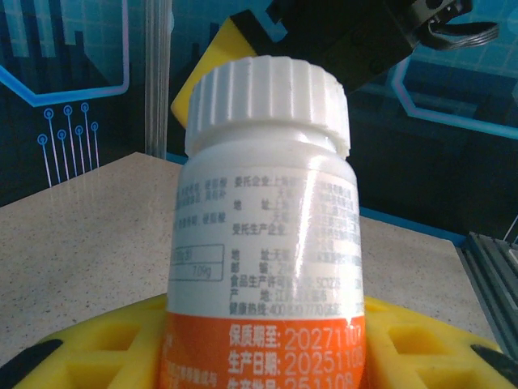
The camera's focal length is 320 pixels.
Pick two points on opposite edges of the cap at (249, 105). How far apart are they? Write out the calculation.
Physical span: about 3.7 cm
Edge pixels: (190, 105), (347, 106)
Span in the image = sqrt((347 - 190)^2 + (106 - 105)^2) = 157 px
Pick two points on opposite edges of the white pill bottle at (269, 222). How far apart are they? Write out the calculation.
Physical span: about 3.9 cm
Edge pixels: (174, 222), (358, 222)
Span in the image = 358 - 174 = 184 px
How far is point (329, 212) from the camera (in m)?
0.060
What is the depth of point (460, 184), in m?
0.604
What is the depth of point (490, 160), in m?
0.574
